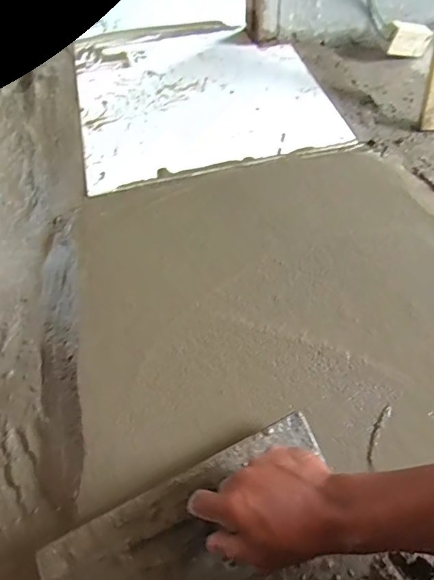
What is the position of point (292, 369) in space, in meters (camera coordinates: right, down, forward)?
(0.096, 0.100, 0.536)

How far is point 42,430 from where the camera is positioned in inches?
20.91

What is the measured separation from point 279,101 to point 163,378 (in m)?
0.615

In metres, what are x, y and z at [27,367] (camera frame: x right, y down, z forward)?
(-0.261, 0.107, 0.585)

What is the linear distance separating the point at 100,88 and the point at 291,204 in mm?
512

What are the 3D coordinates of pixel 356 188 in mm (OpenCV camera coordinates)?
(235, -171, 711)

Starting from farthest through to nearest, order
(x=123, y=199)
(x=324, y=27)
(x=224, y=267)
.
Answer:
1. (x=324, y=27)
2. (x=123, y=199)
3. (x=224, y=267)

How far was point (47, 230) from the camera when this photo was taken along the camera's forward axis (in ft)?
2.367

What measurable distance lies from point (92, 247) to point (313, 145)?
439 millimetres

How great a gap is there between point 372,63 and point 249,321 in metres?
0.755

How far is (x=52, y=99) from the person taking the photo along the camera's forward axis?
90.5 cm

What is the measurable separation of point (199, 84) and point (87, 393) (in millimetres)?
682

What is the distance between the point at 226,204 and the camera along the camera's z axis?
70.0 centimetres

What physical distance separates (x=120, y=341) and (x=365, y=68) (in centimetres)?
84.8

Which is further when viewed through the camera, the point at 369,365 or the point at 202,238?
the point at 202,238

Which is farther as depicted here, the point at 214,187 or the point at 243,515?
the point at 214,187

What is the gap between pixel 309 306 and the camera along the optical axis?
59.1 centimetres

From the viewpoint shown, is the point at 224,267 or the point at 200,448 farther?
the point at 224,267

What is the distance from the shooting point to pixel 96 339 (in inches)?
22.43

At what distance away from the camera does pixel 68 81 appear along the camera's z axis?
3.039 ft

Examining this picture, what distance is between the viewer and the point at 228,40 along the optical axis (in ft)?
3.242

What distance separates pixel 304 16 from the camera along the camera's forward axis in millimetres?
942

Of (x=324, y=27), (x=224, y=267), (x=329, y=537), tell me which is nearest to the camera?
(x=329, y=537)
